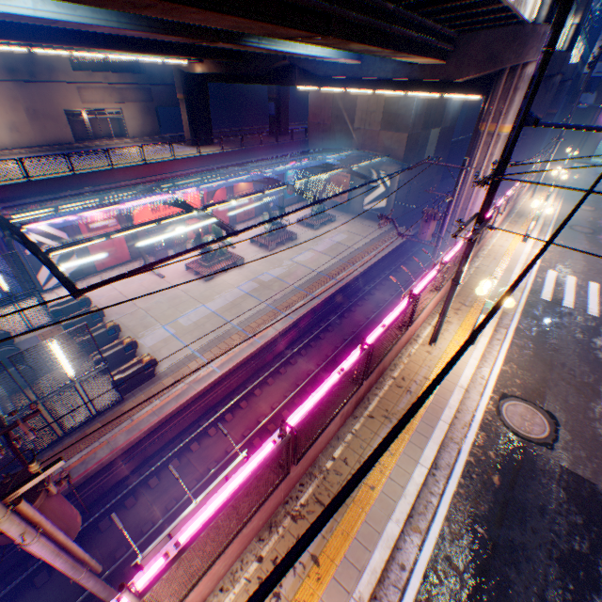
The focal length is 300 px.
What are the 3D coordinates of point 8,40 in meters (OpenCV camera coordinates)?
(-14.72, -13.11, 15.17)

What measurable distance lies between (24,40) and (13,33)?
44 centimetres

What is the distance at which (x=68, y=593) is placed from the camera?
995cm

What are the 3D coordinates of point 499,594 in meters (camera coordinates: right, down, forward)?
(3.32, 4.93, 5.05)

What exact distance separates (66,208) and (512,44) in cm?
2494

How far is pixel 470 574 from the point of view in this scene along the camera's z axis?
525 centimetres

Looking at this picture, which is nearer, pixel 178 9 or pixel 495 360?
pixel 178 9

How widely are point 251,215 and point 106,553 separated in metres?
29.3

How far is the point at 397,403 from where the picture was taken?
7.80 metres

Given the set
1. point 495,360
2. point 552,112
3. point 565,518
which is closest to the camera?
point 565,518

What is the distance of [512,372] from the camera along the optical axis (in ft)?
29.8

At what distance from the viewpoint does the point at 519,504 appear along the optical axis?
617 centimetres

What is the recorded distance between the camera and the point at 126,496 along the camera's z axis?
12141 millimetres

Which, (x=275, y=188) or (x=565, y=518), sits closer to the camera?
(x=565, y=518)

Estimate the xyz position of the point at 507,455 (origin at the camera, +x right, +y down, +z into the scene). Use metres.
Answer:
(4.79, 3.59, 6.99)

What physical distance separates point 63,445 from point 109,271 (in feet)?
49.3

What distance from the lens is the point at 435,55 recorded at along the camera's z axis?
15.7 m

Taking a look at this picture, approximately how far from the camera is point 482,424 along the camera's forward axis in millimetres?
7617

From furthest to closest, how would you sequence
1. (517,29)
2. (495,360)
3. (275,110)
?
(275,110) → (517,29) → (495,360)

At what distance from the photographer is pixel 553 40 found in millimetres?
5250

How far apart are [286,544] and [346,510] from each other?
1.26m

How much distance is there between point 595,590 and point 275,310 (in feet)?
57.1

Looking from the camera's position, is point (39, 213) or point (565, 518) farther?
point (39, 213)
